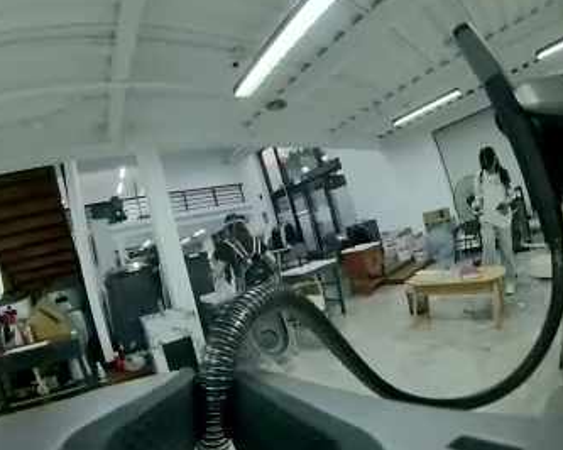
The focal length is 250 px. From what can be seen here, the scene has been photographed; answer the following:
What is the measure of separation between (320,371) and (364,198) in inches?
189.41

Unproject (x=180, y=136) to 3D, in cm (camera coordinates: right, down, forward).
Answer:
(-117.8, -111.1, 285.3)

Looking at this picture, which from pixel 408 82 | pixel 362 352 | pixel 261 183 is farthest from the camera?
pixel 261 183

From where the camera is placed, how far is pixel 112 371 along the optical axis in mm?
1878

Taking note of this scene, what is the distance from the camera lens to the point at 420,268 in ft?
15.723

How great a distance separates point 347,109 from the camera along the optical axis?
3.954 m

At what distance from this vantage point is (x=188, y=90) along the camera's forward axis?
7.501 ft

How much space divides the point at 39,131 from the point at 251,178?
204.18 inches

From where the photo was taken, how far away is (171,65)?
1.859m

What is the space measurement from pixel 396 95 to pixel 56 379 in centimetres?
570.2

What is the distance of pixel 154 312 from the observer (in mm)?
2386

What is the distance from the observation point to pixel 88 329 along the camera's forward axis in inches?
87.55

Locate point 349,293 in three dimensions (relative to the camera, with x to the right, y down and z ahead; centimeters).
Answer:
(120.3, 116.4, 444.5)

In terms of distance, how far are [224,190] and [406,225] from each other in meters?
4.417

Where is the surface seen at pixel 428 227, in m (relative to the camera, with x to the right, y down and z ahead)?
(3.028, 0.012, 5.208)

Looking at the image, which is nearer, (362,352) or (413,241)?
(362,352)

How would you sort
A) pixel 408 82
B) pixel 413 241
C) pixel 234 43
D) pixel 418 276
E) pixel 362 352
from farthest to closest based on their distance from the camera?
pixel 413 241
pixel 408 82
pixel 418 276
pixel 362 352
pixel 234 43

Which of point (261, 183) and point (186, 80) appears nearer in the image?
point (186, 80)

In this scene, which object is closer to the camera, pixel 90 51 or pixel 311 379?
pixel 90 51

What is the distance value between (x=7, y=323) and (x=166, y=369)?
167.7cm

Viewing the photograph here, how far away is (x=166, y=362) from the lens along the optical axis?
69.70 inches

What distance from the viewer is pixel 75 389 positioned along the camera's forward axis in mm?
1424

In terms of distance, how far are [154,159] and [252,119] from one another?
1456 mm
